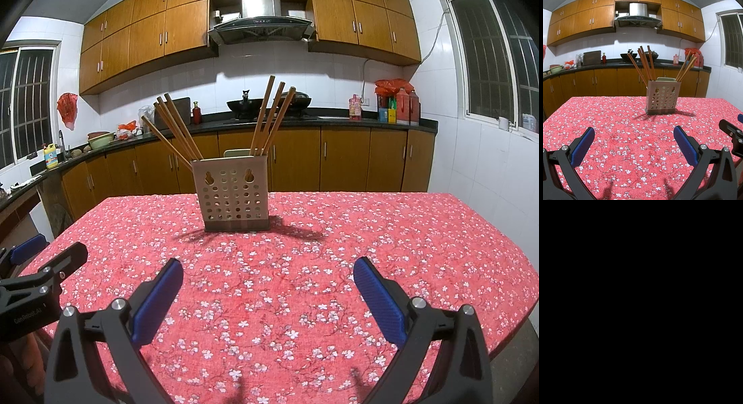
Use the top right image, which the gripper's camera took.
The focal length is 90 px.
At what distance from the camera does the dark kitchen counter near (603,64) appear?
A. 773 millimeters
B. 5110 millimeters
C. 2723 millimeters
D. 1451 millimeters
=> D
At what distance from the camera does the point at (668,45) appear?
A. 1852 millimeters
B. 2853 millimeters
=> A
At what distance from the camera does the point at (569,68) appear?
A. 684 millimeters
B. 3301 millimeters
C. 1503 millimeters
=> C
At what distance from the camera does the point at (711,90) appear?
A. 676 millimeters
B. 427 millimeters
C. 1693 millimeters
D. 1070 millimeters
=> C
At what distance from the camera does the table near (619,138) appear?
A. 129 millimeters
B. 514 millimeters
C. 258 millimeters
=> C
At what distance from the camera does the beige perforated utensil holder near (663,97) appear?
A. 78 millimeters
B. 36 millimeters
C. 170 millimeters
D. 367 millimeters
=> D
